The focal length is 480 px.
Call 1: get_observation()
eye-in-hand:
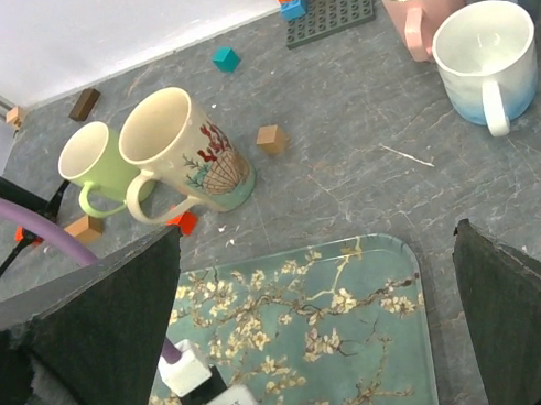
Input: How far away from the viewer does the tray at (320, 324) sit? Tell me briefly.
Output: Roughly 45.2 cm.
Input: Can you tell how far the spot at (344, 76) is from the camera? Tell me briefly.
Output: 58.4 cm.
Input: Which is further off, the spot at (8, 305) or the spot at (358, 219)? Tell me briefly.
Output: The spot at (358, 219), I'd say.
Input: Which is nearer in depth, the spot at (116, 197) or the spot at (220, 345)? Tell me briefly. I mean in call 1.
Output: Closer: the spot at (220, 345)
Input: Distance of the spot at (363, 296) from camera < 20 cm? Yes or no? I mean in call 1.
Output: no
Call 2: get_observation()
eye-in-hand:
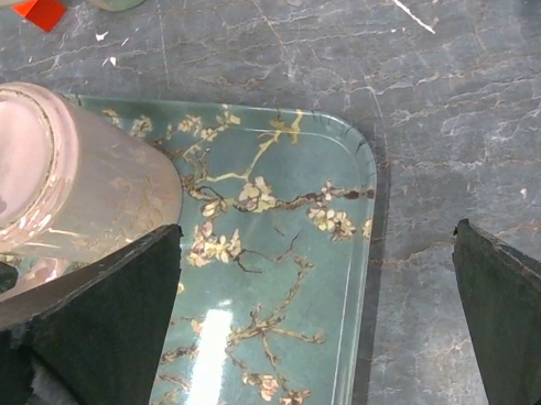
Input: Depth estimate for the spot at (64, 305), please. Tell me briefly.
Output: Somewhere near 8.8 cm.
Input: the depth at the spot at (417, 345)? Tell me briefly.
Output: About 28.3 cm from the camera.
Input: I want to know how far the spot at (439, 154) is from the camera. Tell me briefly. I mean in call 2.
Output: That's 29.5 cm.
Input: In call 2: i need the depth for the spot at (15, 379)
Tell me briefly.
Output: I'd estimate 7.4 cm.
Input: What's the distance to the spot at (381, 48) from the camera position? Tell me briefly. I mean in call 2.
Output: Close to 31.6 cm.
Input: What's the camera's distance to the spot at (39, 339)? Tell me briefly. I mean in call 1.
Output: Its depth is about 8.0 cm.
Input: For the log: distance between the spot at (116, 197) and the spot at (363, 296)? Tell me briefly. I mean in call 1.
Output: About 35.6 cm, straight-line.
